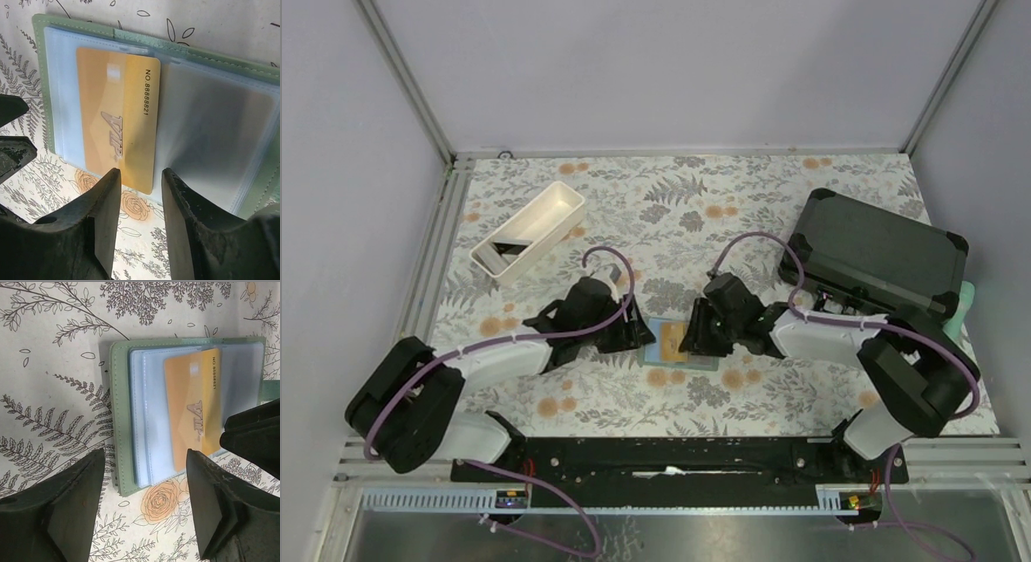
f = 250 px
- gripper lateral delta to the gold card near (192, 404): right: 33 millimeters
- measured depth of the gold card near (192, 404): 186 millimeters
